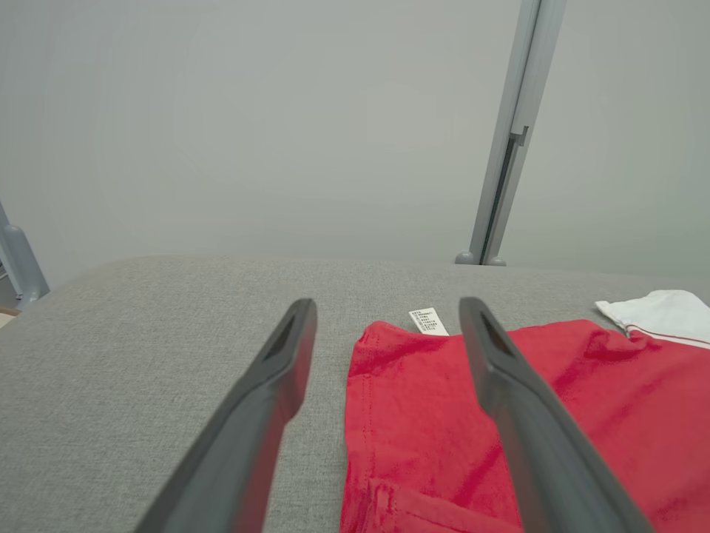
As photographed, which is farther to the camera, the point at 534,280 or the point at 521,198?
the point at 521,198

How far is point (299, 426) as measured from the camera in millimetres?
230

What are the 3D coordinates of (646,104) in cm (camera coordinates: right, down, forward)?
(51.4, -28.9, 58.8)

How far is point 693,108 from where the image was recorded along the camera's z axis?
0.578 metres

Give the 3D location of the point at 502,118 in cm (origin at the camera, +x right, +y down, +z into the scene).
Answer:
(26.8, -27.0, 64.3)

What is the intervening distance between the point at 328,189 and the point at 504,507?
639mm

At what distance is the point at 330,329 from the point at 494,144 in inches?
20.87

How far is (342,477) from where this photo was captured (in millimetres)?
201

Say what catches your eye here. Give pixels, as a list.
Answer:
- garment (588, 422)

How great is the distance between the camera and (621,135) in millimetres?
616

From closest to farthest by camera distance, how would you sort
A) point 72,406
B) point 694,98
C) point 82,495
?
point 82,495, point 72,406, point 694,98

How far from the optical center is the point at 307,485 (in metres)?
0.197

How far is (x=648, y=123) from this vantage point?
0.601m

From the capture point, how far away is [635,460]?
19.1 centimetres

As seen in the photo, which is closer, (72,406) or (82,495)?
(82,495)

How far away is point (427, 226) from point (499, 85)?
0.288 meters

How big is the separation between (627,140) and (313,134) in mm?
579

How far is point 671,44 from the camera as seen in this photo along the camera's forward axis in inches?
21.31
